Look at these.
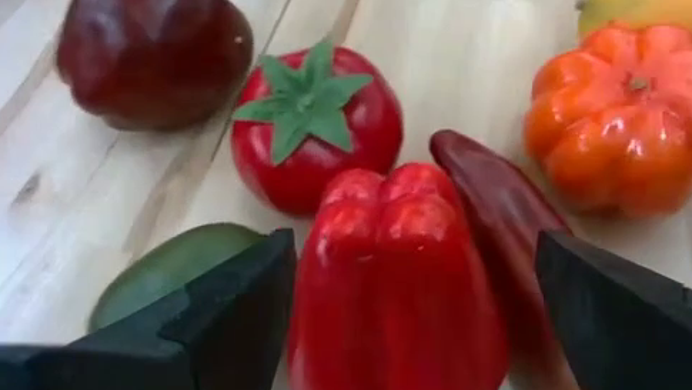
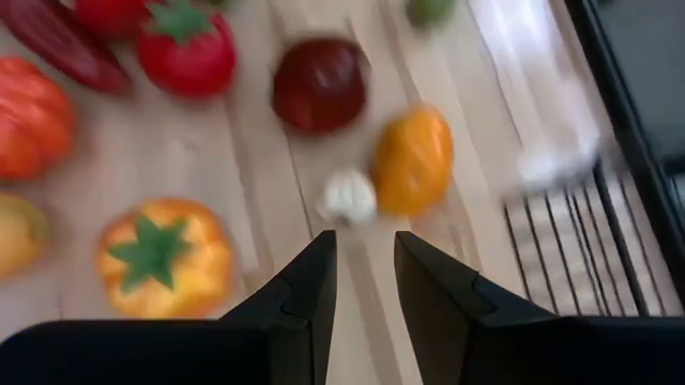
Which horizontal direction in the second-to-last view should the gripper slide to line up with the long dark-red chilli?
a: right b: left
a
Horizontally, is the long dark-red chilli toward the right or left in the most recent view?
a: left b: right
a
